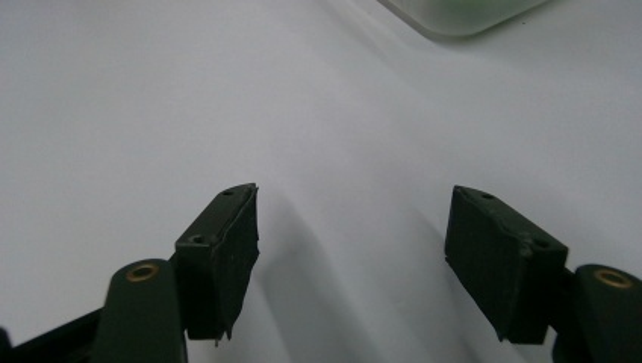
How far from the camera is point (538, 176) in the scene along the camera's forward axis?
119 mm

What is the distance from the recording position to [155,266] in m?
0.06

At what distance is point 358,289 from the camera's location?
10.4 centimetres

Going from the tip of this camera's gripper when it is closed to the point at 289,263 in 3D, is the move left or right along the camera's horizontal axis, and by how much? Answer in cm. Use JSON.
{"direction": "left", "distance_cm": 1.9}

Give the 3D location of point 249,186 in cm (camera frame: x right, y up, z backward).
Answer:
(-2.0, -0.1, -9.1)

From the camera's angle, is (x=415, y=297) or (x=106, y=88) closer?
(x=415, y=297)

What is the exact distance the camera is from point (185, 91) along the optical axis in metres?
0.16

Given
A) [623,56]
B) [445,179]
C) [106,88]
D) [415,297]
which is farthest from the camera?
[106,88]

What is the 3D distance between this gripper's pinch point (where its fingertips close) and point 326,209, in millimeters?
11

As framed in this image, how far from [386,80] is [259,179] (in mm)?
74

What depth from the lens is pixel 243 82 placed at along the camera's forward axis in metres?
0.16

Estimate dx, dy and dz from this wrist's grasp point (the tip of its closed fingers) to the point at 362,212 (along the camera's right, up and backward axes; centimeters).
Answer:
(0.6, -0.5, -0.5)

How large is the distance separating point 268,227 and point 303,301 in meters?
0.03

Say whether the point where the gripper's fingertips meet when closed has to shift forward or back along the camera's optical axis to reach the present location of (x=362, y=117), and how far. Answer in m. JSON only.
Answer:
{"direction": "forward", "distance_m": 0.029}

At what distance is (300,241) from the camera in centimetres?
11.4

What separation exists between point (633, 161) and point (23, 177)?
0.25 metres

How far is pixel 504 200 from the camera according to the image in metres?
0.12

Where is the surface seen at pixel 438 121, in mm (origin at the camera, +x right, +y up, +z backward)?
(49, 25, -136)

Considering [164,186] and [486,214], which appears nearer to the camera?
[486,214]

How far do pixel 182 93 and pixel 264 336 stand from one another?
0.12m

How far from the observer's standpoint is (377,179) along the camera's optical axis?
12.4 centimetres

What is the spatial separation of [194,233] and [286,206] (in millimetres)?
55

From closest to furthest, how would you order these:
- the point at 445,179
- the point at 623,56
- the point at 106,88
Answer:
the point at 445,179
the point at 623,56
the point at 106,88

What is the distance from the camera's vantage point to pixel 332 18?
0.18 meters

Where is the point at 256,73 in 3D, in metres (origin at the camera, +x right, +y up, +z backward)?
(-0.032, 0.054, -0.165)

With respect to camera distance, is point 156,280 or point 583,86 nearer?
point 156,280

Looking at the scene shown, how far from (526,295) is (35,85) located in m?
0.24
